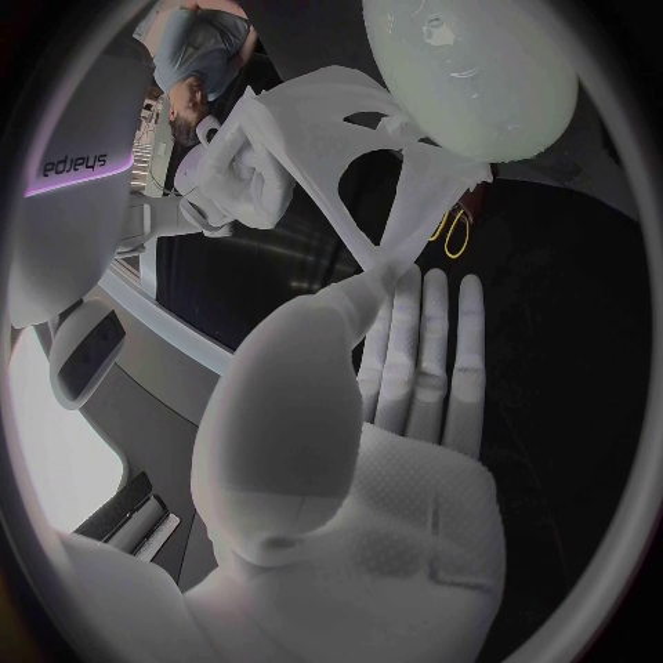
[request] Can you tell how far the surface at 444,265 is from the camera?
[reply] 37.0 cm.
